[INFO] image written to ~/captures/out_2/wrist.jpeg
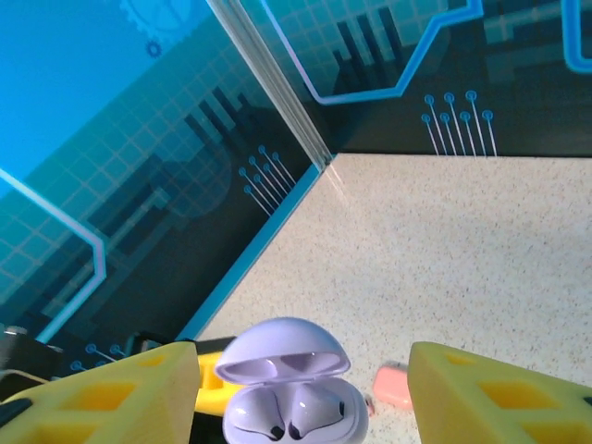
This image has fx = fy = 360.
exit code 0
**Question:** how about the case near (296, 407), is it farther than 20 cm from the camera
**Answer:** No

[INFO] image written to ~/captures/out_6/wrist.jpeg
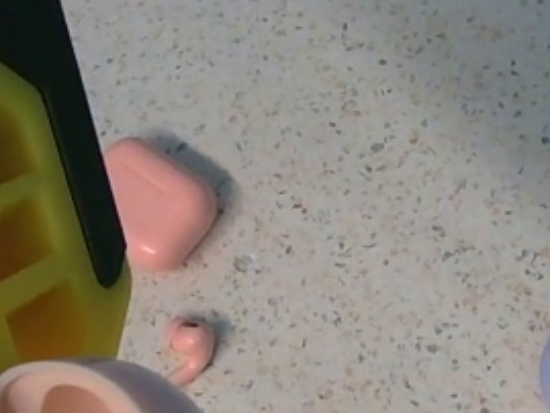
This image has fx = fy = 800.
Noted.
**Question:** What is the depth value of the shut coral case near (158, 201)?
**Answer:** 32 cm

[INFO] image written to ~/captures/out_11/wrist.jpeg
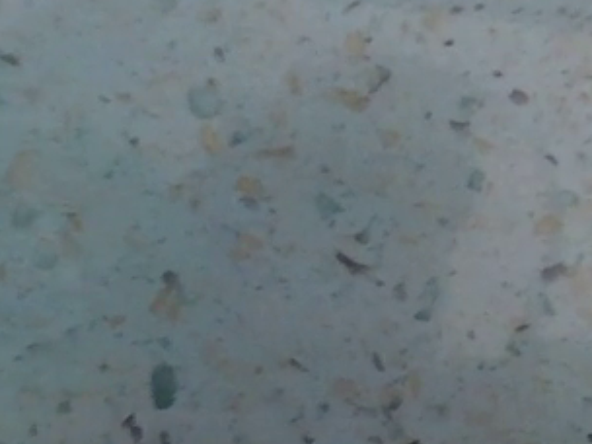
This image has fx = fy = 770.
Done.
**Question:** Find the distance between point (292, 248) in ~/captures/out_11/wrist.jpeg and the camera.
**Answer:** 9 cm

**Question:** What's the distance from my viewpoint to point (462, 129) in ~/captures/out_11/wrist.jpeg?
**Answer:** 9 cm

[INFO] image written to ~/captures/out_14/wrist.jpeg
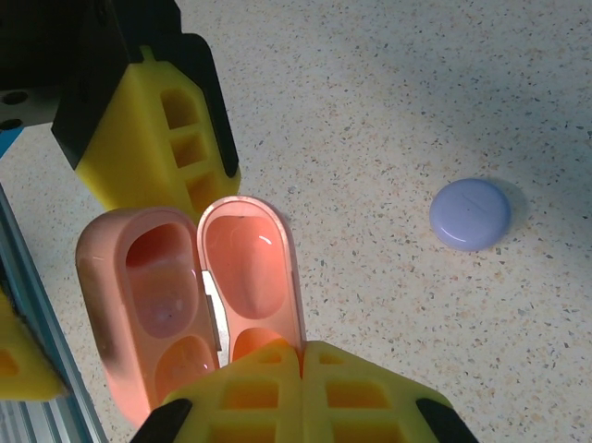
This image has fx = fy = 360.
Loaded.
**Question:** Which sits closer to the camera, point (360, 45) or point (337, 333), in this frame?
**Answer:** Point (337, 333)

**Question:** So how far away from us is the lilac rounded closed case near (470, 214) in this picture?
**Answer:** 23 cm

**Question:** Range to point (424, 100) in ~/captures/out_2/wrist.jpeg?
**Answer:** 64 cm

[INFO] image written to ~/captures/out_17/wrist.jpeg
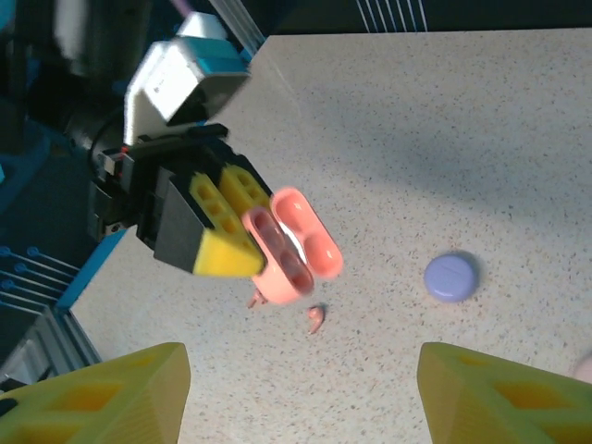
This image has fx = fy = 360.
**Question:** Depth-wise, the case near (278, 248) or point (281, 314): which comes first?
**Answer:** The case near (278, 248)

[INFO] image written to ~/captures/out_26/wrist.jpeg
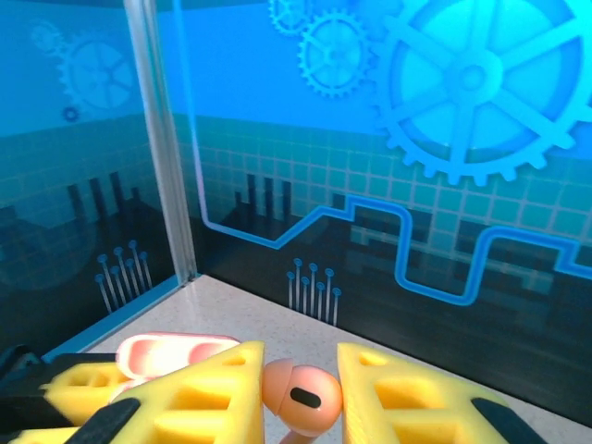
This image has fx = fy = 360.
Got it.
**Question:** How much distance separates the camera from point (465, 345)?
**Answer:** 62 cm

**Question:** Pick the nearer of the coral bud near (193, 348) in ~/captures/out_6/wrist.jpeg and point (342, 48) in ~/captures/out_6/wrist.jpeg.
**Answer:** The coral bud near (193, 348) in ~/captures/out_6/wrist.jpeg

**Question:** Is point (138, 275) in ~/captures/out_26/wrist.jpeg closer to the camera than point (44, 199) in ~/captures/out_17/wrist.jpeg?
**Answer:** No

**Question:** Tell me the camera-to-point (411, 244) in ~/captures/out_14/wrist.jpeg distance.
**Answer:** 26 cm

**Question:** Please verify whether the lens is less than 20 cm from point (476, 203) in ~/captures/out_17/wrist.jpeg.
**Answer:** No

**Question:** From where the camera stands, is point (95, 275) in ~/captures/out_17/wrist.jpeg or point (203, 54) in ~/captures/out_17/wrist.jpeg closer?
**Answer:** Point (203, 54) in ~/captures/out_17/wrist.jpeg

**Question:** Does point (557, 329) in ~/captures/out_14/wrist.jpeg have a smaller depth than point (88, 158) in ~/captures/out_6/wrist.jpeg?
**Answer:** No

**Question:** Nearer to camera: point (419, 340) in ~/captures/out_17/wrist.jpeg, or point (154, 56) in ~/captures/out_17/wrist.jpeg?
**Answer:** Point (154, 56) in ~/captures/out_17/wrist.jpeg

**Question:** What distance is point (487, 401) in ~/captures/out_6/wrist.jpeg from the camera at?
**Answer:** 28 cm

